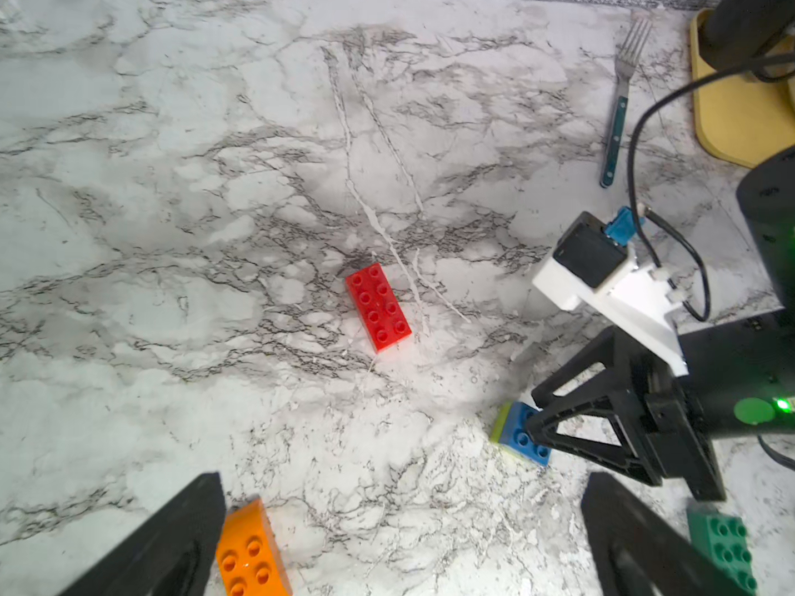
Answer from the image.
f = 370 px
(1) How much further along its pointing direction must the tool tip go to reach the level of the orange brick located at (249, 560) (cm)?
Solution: 7.4 cm.
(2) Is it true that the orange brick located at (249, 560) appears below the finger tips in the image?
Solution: Yes.
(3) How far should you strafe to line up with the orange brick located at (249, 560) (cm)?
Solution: 9.4 cm to the left.
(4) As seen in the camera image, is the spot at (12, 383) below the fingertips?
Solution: No.
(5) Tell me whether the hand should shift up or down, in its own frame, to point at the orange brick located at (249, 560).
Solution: Down.
